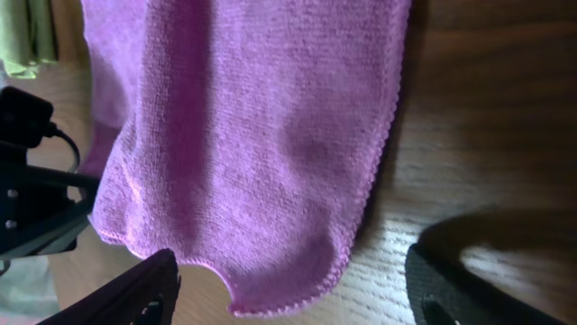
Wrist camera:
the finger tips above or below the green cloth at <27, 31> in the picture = below
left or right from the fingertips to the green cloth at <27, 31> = left
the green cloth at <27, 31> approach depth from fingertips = 0.275 m
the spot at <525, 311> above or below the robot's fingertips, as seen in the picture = below
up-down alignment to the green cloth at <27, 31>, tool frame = up: 0.069 m
